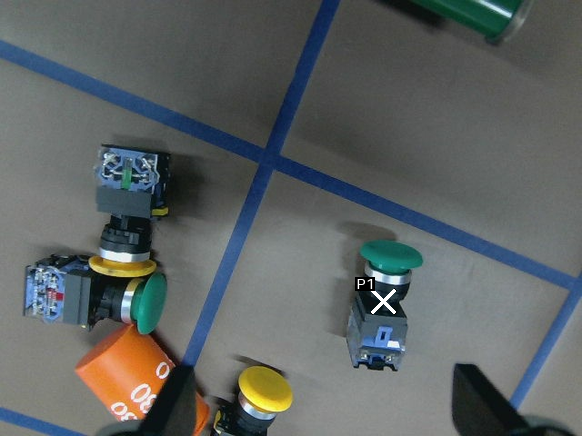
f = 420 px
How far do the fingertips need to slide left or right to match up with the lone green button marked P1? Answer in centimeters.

4.3 centimeters to the right

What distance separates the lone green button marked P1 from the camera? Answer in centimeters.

26.0 centimeters

